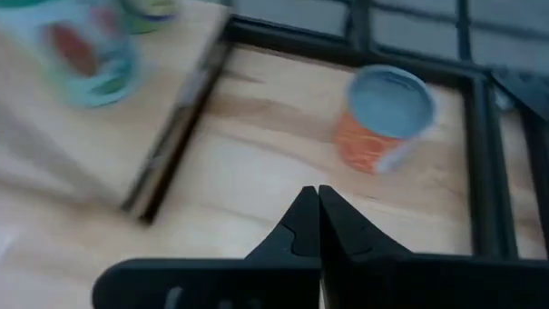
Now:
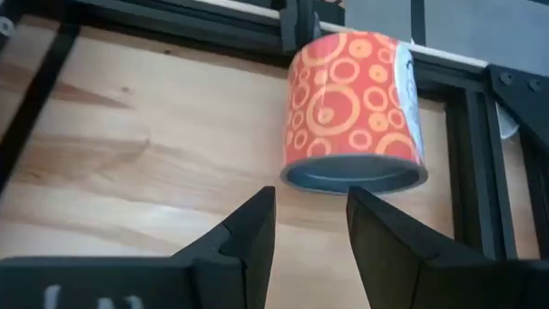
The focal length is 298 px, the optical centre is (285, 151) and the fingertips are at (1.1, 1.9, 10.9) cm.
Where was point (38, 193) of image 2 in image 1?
[217, 120]
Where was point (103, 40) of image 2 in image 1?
[247, 49]
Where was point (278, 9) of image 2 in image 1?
[350, 31]
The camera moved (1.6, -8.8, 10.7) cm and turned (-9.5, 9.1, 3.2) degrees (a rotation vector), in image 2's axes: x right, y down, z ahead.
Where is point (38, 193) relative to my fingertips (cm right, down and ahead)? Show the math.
Same point in image 1: (217, 120)
Lens distortion: small
Without the rotation = (217, 120) rotated by (9.5, -9.1, -3.2) degrees = (158, 71)
Disparity in y = 71 - 193 = -122 px
Pixels from centre = 71 - 151 = -80 px
Depth = (focal length * move down - pixels from centre * move ahead) / disparity = (298 * (-8.8) - (-80) * 10.7) / (-122) = (-2622.4 - (-856)) / (-122) = -1766.4 / (-122) = 14.5 cm
Right of the camera ~ -12.2 cm
Down from the camera ~ 2.0 cm
Offset = (right, down, depth) - fingertips = (-12.2, 2.0, 14.5) - (1.1, 1.9, 10.9) = (-13.3, 0.1, 3.6) cm
Would closing now pinch that exact spot? no
